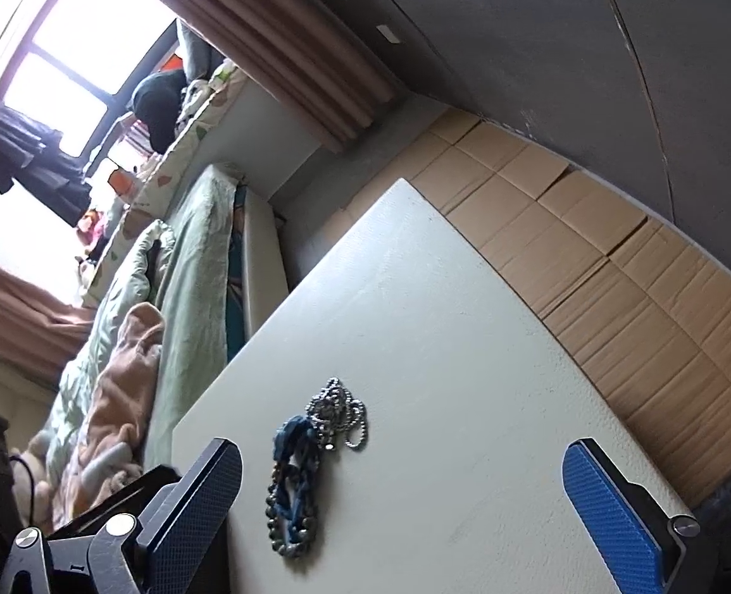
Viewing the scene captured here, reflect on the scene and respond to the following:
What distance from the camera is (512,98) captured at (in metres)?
0.808

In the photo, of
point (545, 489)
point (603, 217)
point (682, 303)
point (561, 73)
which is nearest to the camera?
point (545, 489)

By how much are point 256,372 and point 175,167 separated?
1.592 metres

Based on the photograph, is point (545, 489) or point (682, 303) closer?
point (545, 489)

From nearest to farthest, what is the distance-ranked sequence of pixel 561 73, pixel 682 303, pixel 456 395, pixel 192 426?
pixel 456 395
pixel 192 426
pixel 682 303
pixel 561 73

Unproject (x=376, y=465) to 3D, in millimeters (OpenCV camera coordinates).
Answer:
(5, 100, 218)

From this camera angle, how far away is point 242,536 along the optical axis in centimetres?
27.1

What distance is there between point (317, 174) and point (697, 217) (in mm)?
1606

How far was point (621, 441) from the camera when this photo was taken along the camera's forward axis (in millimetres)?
126

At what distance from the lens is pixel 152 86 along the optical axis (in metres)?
1.631

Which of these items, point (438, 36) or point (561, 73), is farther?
point (438, 36)

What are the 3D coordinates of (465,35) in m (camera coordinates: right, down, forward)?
(0.208, -0.599, 0.716)

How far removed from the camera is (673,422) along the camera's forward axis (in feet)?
1.346

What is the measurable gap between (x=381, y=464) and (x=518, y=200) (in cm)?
79.8

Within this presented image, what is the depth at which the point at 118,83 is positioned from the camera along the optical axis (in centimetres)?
194.7

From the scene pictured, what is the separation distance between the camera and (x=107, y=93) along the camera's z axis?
1956 mm

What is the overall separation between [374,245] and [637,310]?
49.0cm

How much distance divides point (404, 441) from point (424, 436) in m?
0.015

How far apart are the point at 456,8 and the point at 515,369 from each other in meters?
0.794

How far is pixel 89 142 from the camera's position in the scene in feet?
6.856

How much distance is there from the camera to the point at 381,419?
0.233 meters

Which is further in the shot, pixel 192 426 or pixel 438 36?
pixel 438 36

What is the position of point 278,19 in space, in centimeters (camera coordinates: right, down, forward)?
(-36.8, -110.5, 123.4)
